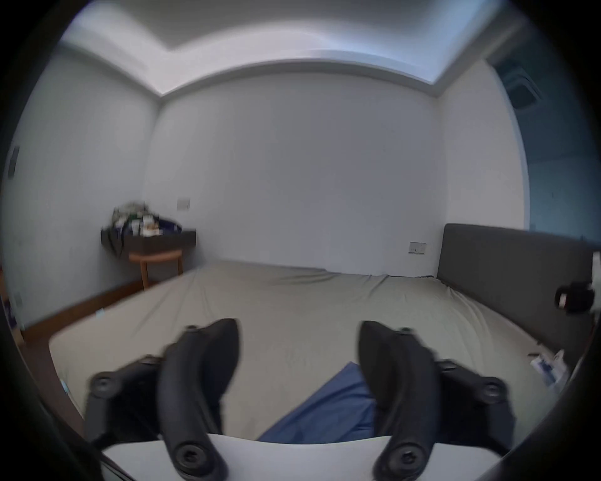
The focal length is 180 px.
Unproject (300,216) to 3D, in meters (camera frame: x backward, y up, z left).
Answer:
(-1.403, 0.200, 0.005)

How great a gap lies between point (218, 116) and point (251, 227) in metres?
1.192

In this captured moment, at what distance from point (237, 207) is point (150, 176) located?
1.308m

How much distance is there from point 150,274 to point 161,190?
0.951 meters

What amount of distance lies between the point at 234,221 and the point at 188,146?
3.250 ft

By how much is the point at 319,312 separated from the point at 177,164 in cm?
190.3

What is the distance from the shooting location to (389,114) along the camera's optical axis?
1201mm

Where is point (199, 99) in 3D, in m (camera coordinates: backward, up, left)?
(-1.346, 1.588, 1.124)

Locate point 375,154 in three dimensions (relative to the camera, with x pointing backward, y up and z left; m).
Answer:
(-1.275, 0.722, -0.614)

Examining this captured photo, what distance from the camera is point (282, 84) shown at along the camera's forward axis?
4.136 ft

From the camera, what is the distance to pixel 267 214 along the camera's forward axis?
1.428 meters

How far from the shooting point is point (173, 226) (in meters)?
1.258

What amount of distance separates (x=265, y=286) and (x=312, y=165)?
38.66 inches

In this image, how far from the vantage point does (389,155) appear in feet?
4.131

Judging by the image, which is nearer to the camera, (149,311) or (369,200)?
(149,311)

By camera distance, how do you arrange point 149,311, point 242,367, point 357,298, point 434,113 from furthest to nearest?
1. point 434,113
2. point 357,298
3. point 149,311
4. point 242,367

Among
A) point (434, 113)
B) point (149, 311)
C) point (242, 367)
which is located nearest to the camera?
point (242, 367)

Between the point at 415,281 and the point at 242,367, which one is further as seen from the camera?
the point at 415,281

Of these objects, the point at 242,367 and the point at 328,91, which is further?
the point at 328,91

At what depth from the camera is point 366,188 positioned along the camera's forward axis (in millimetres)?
1322

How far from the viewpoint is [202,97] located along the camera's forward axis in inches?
52.77

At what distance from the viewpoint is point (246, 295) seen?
883 mm

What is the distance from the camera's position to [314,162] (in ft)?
4.398
